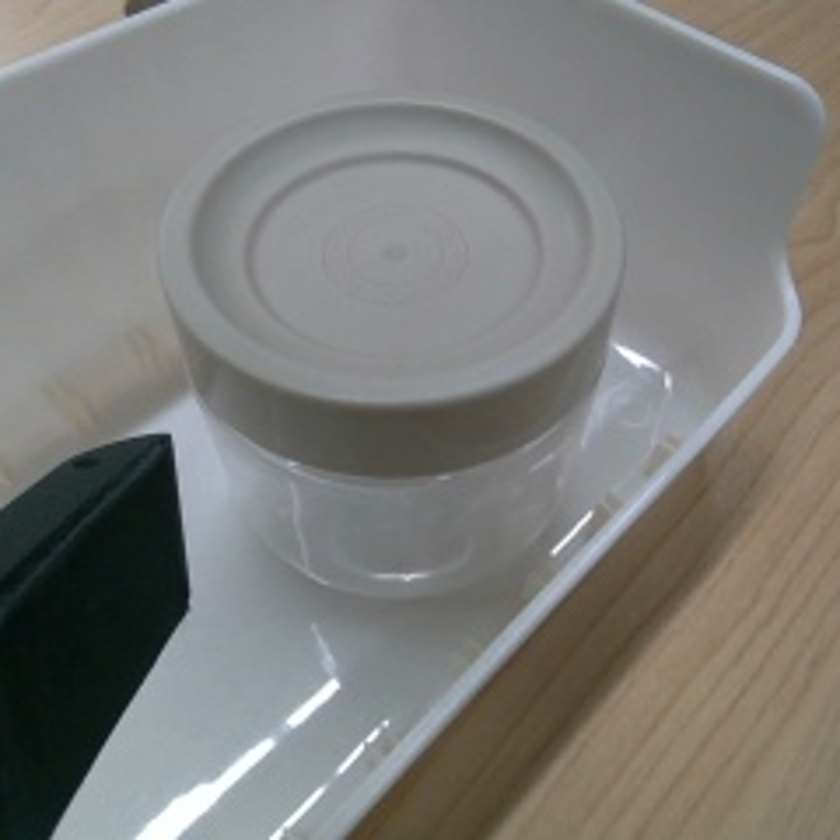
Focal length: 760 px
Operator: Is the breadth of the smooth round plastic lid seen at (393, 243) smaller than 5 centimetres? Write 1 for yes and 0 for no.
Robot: 0
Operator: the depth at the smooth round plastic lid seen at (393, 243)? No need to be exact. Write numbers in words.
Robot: thirteen centimetres
